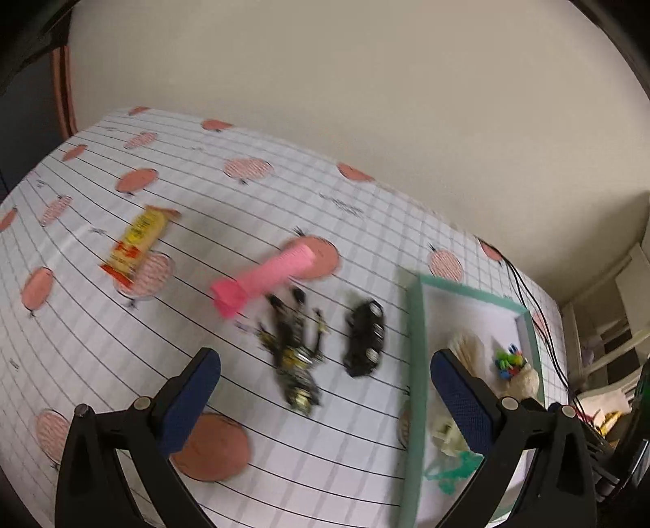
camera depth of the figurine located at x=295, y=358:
0.184 meters
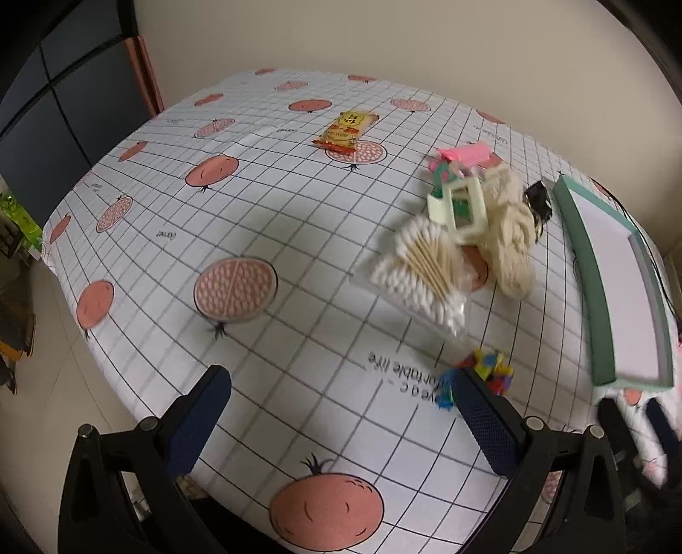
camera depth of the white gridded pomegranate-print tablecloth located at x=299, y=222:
0.227 meters
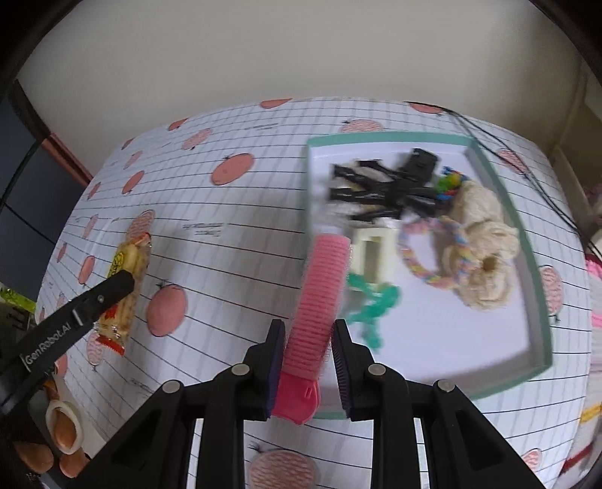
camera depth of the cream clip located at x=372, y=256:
0.175 meters
